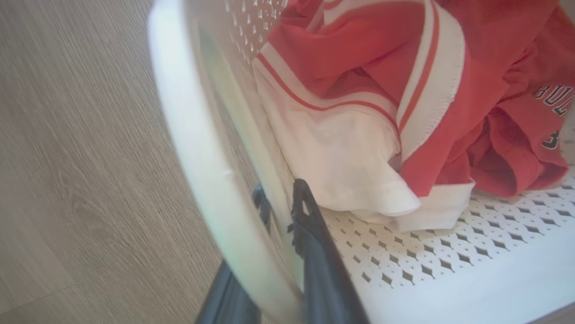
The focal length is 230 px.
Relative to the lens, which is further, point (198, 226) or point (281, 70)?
point (198, 226)

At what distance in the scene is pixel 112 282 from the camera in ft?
0.95

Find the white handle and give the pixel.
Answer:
[187, 135]

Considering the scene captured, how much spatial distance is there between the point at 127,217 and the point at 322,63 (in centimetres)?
27.9

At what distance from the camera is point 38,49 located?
8.65 inches

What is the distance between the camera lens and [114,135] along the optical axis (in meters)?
0.25

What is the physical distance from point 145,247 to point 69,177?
117 mm

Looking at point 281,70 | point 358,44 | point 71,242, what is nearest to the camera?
point 358,44

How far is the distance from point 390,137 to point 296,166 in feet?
0.20

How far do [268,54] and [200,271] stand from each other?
273 mm

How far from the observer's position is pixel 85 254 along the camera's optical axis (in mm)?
278

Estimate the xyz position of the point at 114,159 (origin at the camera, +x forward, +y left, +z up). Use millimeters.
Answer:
(253, 193, 2)

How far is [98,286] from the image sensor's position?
0.29 m

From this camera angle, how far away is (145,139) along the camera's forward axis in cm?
25.0

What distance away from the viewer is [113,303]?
29.6 cm

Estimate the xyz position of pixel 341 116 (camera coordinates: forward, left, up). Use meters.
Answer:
(0.142, -0.033, 0.028)

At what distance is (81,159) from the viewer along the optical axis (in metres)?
0.25

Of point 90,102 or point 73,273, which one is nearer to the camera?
point 90,102
